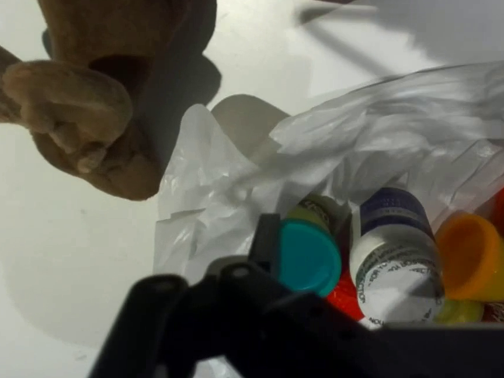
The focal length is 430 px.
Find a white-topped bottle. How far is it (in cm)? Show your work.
Position in the image: (399, 284)
Opposite edges: (349, 259), (438, 250)
Apparent size = sqrt((438 - 349)^2 + (259 - 250)^2) = 89 px
Real size ≈ 4.3 cm
Depth = focal length * real size / apparent size = 430 * 4.3 / 89 = 20.8 cm
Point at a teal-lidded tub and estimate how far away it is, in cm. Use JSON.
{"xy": [308, 258], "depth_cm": 22.9}
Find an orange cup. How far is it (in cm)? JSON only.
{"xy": [465, 255], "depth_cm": 23.9}
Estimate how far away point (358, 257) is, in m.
0.21
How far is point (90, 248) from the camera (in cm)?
30.2
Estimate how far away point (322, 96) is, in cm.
25.1
